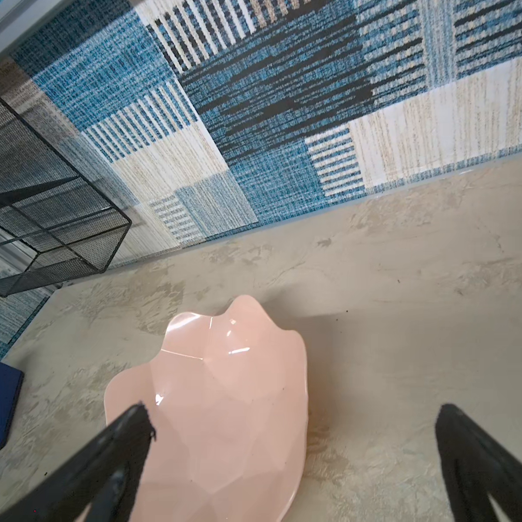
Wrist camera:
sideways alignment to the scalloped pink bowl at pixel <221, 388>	left by 3.5 inches
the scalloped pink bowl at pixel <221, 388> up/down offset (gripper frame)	down by 7.7 inches
